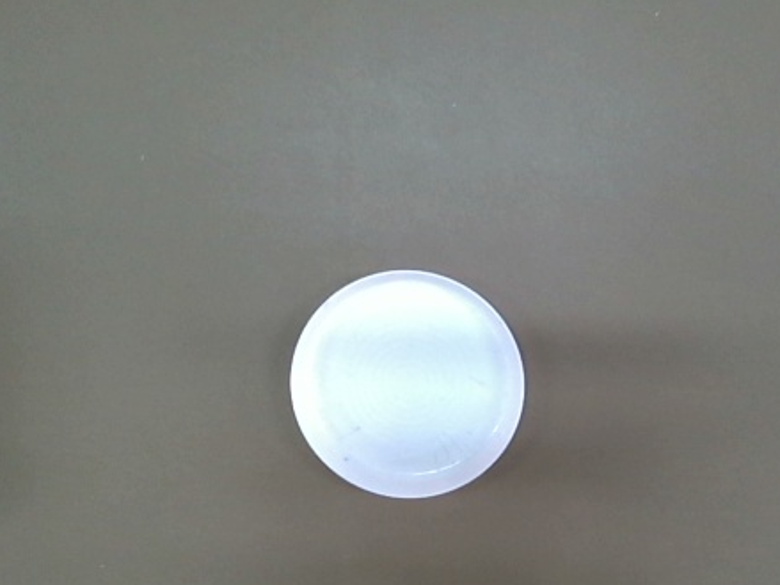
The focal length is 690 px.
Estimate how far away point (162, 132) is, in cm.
51.8
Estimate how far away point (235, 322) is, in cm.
55.2
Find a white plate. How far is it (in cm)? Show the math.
Position in the image: (405, 372)
Edges: (290, 384), (523, 384)
Size in the image = 523 - 290 = 233 px
Physical size ≈ 18.5 cm
Distance = focal length * physical size / size in the image = 690 * 18.5 / 233 = 54.8 cm
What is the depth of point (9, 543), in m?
0.597
